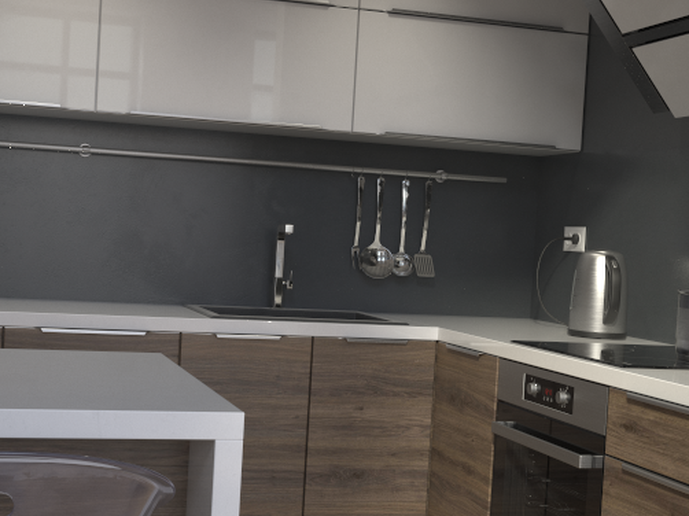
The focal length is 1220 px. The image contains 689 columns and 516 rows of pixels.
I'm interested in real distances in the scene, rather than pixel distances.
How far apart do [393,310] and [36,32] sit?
1568 millimetres

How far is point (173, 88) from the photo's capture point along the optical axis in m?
3.78

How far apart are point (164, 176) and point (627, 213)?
153 cm

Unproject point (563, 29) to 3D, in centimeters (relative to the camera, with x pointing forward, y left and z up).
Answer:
(415, -74, 77)

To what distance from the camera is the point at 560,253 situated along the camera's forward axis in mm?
4308

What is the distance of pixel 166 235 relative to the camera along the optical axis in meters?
4.11

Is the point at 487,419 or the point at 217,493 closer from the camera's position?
the point at 217,493

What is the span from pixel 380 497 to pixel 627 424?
1.23m

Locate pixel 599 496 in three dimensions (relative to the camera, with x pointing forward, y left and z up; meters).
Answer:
(2.78, -0.58, -0.54)

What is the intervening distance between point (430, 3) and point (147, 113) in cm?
101

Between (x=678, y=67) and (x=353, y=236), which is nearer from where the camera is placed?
(x=678, y=67)

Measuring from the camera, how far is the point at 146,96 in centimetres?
375

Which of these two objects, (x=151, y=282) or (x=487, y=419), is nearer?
(x=487, y=419)

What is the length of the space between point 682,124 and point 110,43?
1734 millimetres

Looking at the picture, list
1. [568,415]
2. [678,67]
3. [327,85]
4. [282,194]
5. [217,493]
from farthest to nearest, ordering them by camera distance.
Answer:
[282,194], [327,85], [678,67], [568,415], [217,493]

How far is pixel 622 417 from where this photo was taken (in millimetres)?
2696

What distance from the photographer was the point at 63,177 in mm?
3999

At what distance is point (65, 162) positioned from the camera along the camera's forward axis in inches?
157

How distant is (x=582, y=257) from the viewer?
372cm

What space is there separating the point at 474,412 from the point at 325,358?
19.1 inches

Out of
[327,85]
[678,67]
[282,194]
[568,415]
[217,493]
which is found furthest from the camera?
[282,194]

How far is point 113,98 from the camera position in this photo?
3.73 metres

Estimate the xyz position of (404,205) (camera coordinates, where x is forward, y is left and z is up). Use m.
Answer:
(4.31, -0.21, 0.19)
